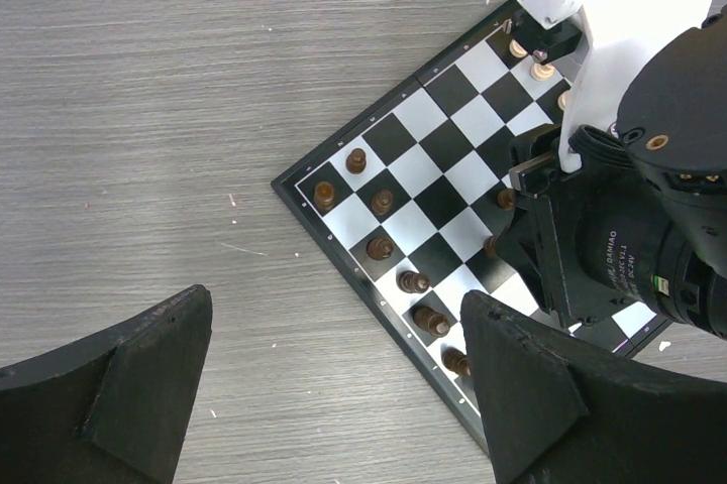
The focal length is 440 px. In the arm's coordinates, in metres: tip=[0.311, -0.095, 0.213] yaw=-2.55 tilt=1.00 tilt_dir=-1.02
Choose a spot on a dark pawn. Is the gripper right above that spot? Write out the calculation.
Dark pawn: at (429, 320)
Spot straight below the gripper: (325, 297)
Gap right in the image ≈ 0.070 m
Gap up in the image ≈ -0.016 m
Image right, in the arm's axes = (cos(yaw), sin(yaw)) = (cos(-2.55), sin(-2.55)) = (-0.830, -0.558)
Image up, in the arm's axes = (-sin(yaw), cos(yaw)) = (0.558, -0.830)
Move = gap right × image right + gap up × image up = 0.070 × (-0.830, -0.558) + (-0.016) × (0.558, -0.830) = (-0.067, -0.026) m
Target = tip + move = (0.311, -0.095) + (-0.067, -0.026) = (0.244, -0.121) m
Length of the move = √((-0.067)² + (-0.026)²) = 0.072 m
Lined up (within 0.02 m)? 0.072 ≥ 0.02, so no
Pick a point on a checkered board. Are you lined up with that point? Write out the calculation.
Checkered board: at (432, 135)
Spot straight below the gripper: (325, 297)
Gap right in the image ≈ 0.082 m
Gap up in the image ≈ 0.124 m
Image right, in the arm's axes = (cos(yaw), sin(yaw)) = (cos(-2.55), sin(-2.55)) = (-0.830, -0.558)
Image up, in the arm's axes = (-sin(yaw), cos(yaw)) = (0.558, -0.830)
Move = gap right × image right + gap up × image up = 0.082 × (-0.830, -0.558) + 0.124 × (0.558, -0.830) = (0.001, -0.149) m
Target = tip + move = (0.311, -0.095) + (0.001, -0.149) = (0.312, -0.244) m
Length of the move = √(0.001² + (-0.149)²) = 0.149 m
Lined up (within 0.02 m)? 0.149 ≥ 0.02, so no
